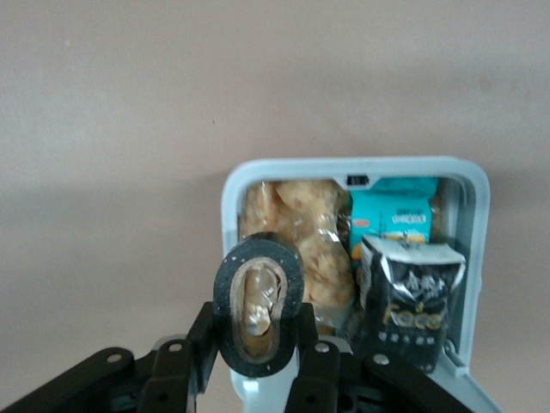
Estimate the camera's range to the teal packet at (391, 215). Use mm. I'd estimate 195 mm.
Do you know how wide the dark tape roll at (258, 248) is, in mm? roughly 38 mm
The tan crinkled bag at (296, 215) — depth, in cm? 19.6 cm.
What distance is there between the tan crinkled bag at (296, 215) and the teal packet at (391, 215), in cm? Roughly 5.5 cm in a straight line.
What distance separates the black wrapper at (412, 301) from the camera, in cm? Roughly 18.1 cm.
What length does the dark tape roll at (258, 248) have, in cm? Around 6.2 cm, longest side.
